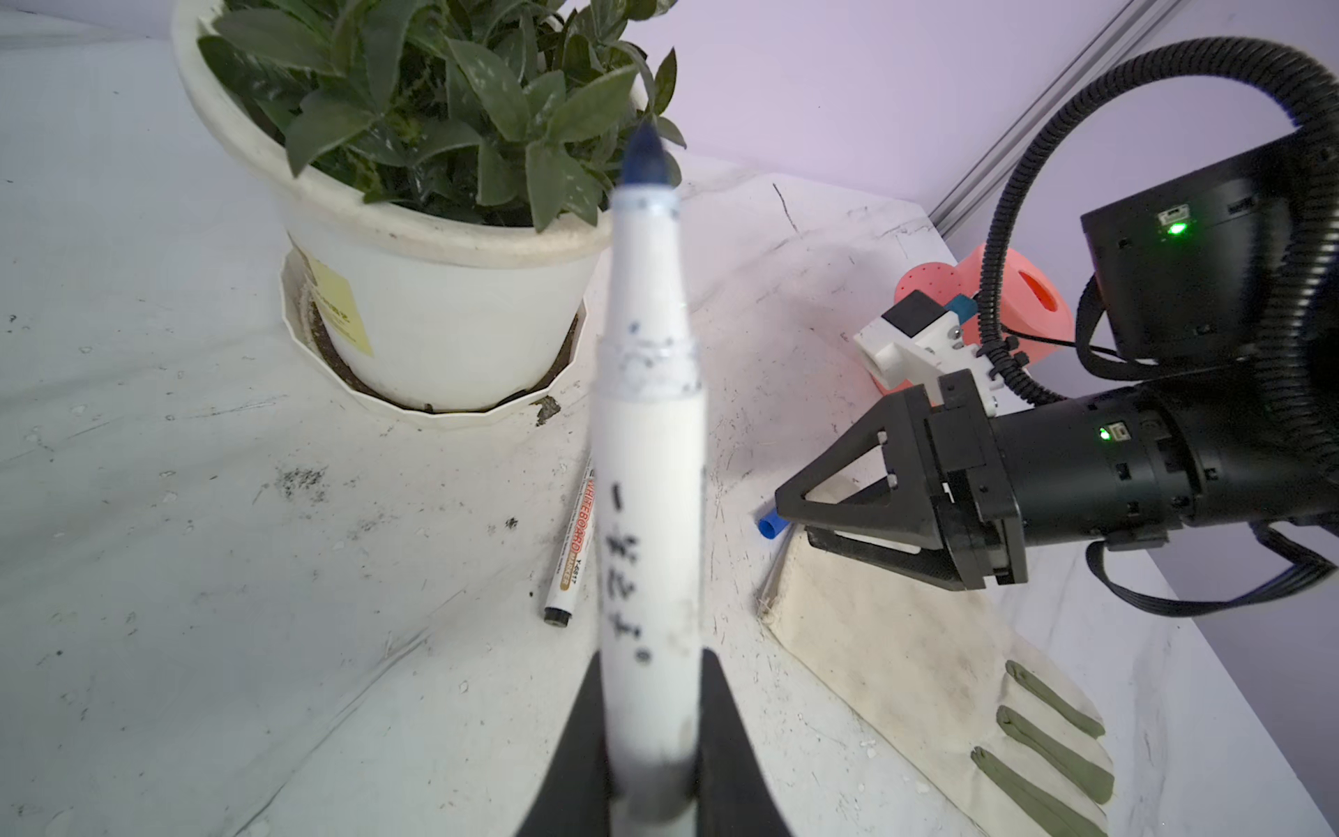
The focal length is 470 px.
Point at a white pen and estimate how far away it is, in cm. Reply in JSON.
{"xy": [648, 425], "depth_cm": 5.0}
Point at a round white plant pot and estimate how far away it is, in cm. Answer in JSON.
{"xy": [448, 303], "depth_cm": 18.2}
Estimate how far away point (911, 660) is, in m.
0.297
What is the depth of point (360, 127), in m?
0.119
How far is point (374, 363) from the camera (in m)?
0.225
